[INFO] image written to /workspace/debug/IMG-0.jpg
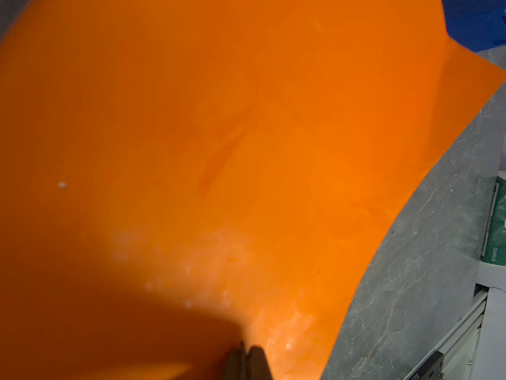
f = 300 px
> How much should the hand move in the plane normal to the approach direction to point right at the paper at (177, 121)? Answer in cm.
left 1.2, up 7.4
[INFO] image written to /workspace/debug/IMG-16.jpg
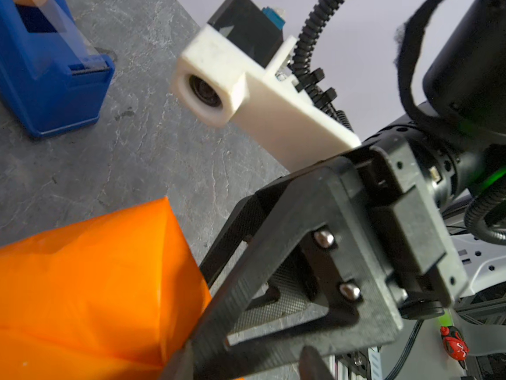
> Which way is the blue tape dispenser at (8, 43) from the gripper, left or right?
left
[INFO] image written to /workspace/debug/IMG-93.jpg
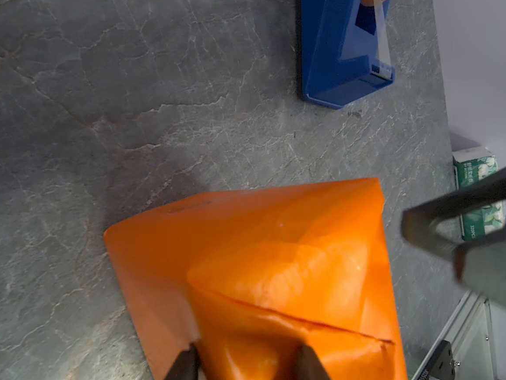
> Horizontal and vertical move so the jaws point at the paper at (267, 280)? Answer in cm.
right 0.9, up 3.0
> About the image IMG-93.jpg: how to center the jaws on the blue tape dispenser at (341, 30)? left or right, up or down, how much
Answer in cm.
right 8.8, up 9.4
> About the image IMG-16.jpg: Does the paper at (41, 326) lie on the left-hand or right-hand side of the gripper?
left
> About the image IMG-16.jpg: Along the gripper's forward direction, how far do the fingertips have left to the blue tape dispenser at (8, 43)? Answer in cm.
16.0
